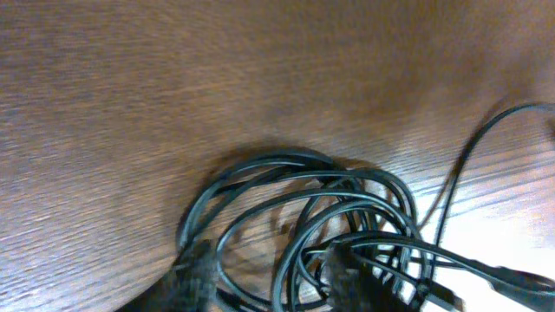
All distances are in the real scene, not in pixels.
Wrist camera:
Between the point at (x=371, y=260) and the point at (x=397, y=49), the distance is 4.4 inches.
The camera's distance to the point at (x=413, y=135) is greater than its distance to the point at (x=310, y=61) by 1.1 inches.
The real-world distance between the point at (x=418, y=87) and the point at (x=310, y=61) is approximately 2.7 inches.
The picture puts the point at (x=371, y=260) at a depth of 5.6 inches.
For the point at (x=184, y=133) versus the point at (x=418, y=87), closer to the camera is the point at (x=184, y=133).
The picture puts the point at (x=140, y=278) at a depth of 5.2 inches.
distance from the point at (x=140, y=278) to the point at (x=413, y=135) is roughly 6.4 inches
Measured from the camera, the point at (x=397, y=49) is 5.9 inches away.
